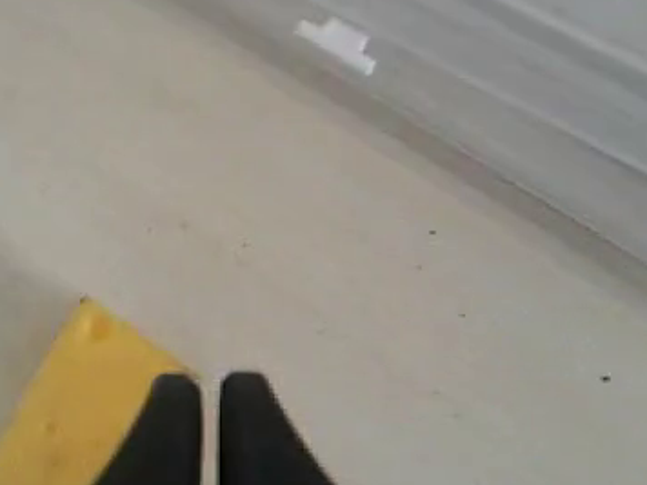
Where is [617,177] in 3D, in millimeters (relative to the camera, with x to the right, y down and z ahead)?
(98, -23, 317)

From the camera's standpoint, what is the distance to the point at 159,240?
295 mm

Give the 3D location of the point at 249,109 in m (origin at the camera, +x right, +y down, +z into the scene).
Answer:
(-0.027, -0.050, 0.332)

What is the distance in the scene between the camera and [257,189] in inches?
12.37

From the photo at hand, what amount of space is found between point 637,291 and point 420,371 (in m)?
0.089

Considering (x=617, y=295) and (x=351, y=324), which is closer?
(x=351, y=324)

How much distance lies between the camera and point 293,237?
0.308 m

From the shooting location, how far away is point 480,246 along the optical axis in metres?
0.324

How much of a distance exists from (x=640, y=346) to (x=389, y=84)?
0.123 m

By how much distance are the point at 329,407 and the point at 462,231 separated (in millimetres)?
86

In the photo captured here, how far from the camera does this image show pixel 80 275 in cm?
28.2

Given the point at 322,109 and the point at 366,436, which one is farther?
the point at 322,109

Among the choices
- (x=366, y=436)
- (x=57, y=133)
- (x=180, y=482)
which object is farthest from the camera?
(x=57, y=133)

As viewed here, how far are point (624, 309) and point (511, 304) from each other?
0.041 meters

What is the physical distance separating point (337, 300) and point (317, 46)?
0.094 meters

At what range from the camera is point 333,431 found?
0.907ft

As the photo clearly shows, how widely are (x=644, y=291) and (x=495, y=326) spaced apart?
2.35 inches

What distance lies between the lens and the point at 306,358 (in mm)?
286

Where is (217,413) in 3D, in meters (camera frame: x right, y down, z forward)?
(-0.012, 0.020, 0.103)

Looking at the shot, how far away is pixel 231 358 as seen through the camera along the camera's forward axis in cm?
28.0

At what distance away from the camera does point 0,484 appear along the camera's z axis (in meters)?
0.235

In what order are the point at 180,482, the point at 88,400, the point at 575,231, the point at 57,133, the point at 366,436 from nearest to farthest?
the point at 180,482 → the point at 88,400 → the point at 366,436 → the point at 57,133 → the point at 575,231

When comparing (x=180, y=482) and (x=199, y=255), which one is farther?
(x=199, y=255)
